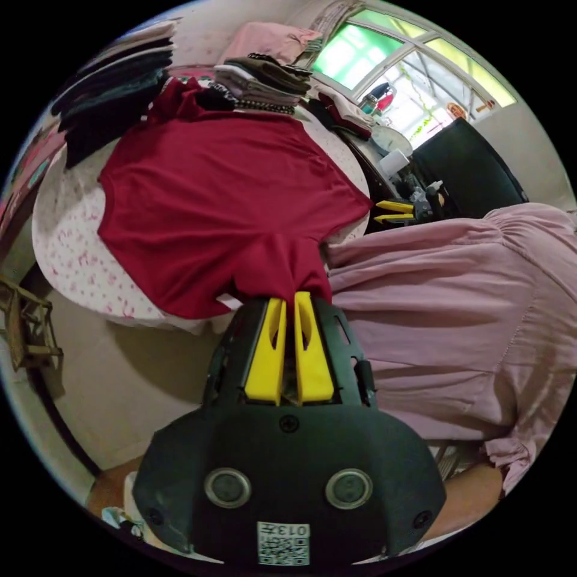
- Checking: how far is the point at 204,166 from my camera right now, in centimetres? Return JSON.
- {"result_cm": 24.6}
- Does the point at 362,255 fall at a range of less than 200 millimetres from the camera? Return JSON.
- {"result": false}
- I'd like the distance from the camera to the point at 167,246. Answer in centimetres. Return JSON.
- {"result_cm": 19.8}
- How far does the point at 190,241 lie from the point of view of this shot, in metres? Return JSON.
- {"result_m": 0.212}
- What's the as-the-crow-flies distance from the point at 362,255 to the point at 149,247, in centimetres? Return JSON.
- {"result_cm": 34.2}
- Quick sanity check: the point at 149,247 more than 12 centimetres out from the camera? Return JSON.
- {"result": true}
